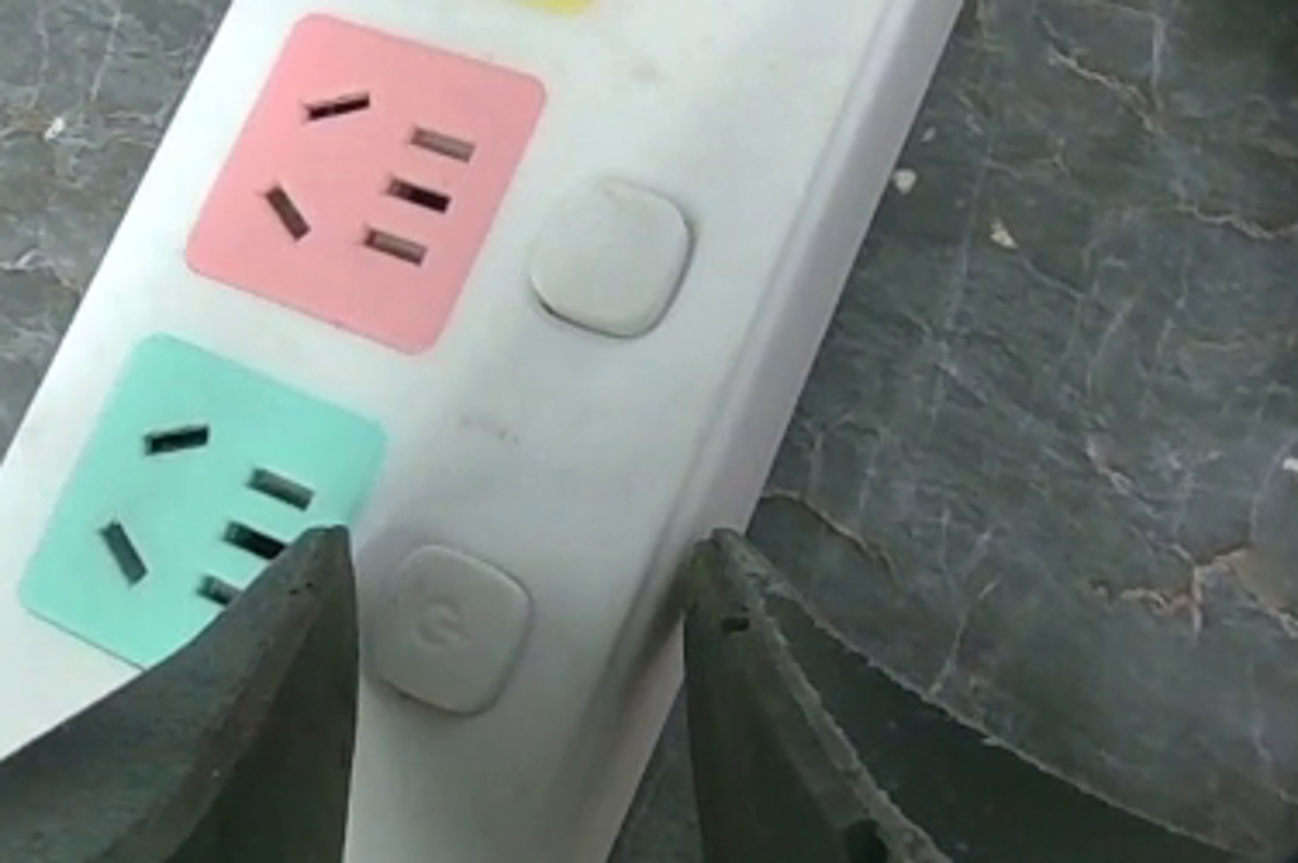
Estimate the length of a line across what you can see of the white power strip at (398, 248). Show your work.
True size ~ 7.8 cm
Edge pixels: (162, 149), (789, 412)
Size in the image = sqrt((789 - 162)**2 + (412 - 149)**2) = 680 px
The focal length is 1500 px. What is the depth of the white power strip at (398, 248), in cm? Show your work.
Depth = focal length * true size / size in the image = 1500 * 7.8 / 680 = 17.2 cm
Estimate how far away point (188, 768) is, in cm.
8.7
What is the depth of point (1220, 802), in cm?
15.4
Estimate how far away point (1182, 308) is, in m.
0.17
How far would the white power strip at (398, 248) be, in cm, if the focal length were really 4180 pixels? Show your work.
Depth = focal length * true size / size in the image = 4180 * 7.8 / 680 = 47.9 cm
